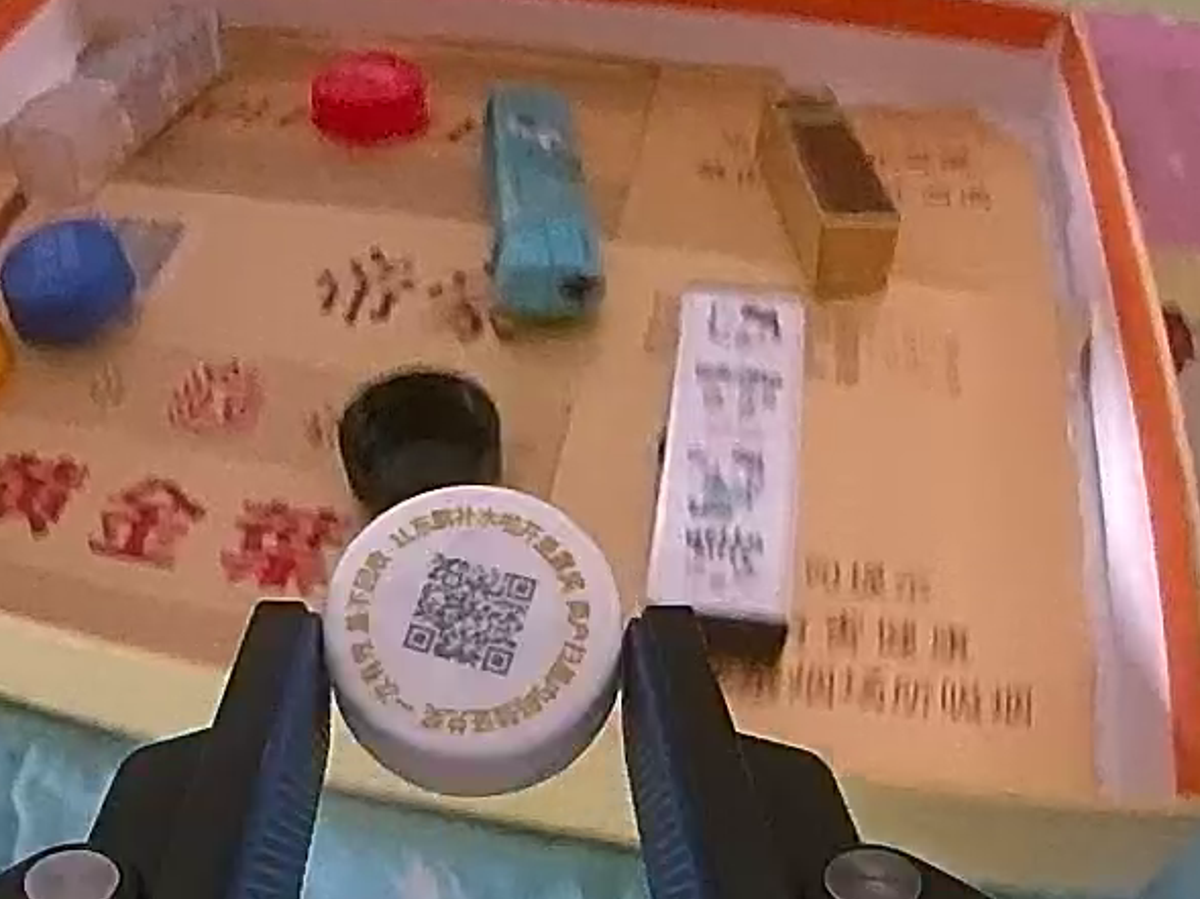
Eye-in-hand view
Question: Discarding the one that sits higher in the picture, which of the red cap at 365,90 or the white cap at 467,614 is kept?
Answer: The white cap

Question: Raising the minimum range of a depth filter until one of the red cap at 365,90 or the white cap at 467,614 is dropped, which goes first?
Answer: The white cap

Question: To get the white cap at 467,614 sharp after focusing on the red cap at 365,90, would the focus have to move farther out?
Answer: No

